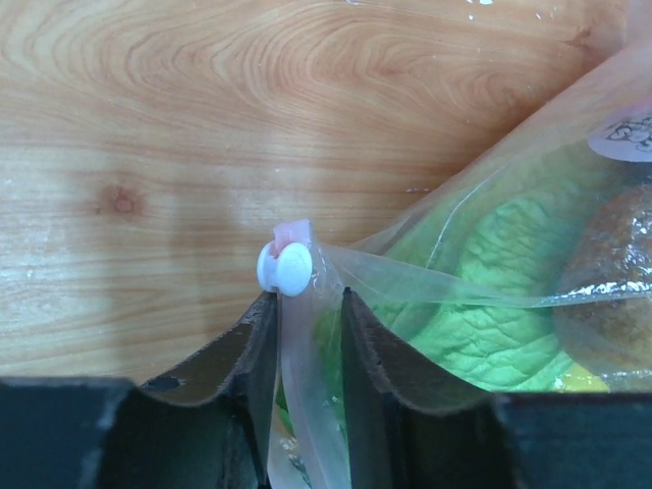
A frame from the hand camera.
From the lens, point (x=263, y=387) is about 97 millimeters away.
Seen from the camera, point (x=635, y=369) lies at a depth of 118 millimeters.
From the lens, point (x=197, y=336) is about 169 millimeters away.
